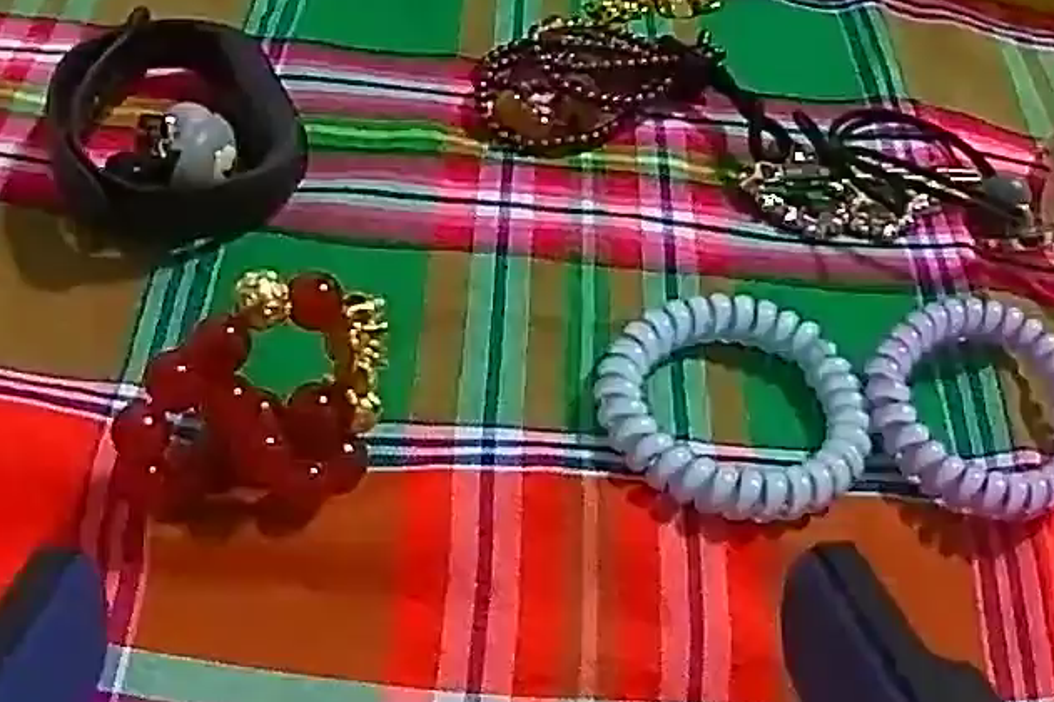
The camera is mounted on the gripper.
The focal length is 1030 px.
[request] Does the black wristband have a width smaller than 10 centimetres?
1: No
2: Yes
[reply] 2
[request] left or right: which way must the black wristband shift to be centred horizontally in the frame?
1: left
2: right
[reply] 2
